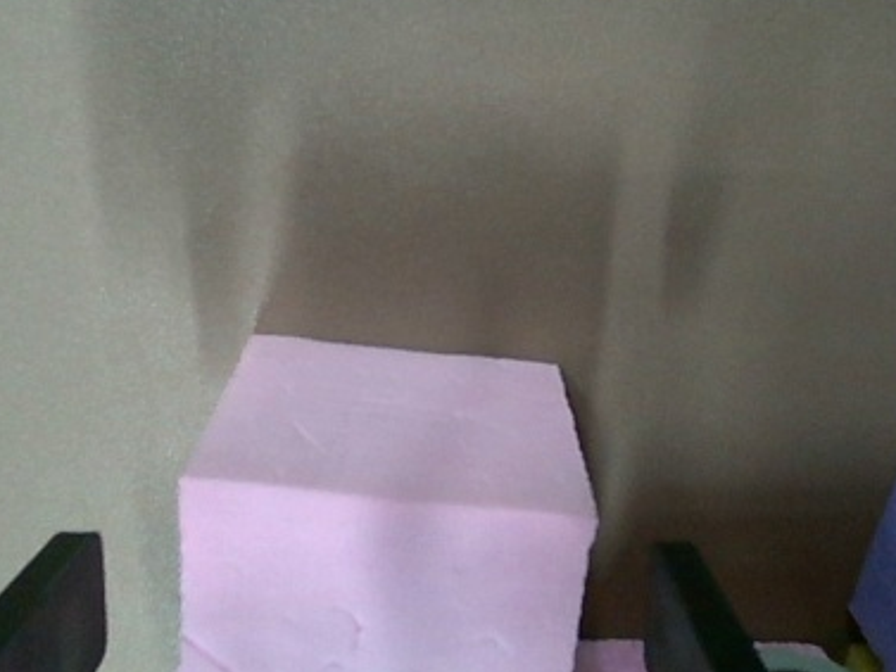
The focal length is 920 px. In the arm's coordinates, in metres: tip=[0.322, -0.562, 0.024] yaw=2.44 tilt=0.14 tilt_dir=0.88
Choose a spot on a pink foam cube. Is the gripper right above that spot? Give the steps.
Pink foam cube: pixel (383, 611)
Going straight down, the gripper lands at: (377, 588)
Offset right in the image ≈ 0.003 m
Offset up in the image ≈ 0.015 m (measured parallel to the ground, though from here the point appears below the landing spot)
Image right, in the arm's axes = (cos(yaw), sin(yaw)) = (cos(2.44), sin(2.44)) = (-0.764, 0.645)
Image up, in the arm's axes = (-sin(yaw), cos(yaw)) = (-0.645, -0.764)
Move = offset right × image right + offset up × image up = 0.003 × (-0.764, 0.645) + 0.015 × (-0.645, -0.764) = (-0.012, -0.010) m
Target = tip + move = (0.322, -0.562) + (-0.012, -0.010) = (0.310, -0.572) m
Distance to move = √((-0.012)² + (-0.010)²) = 0.016 m
Lined up (within 0.02 m)? 0.016 < 0.02, so yes
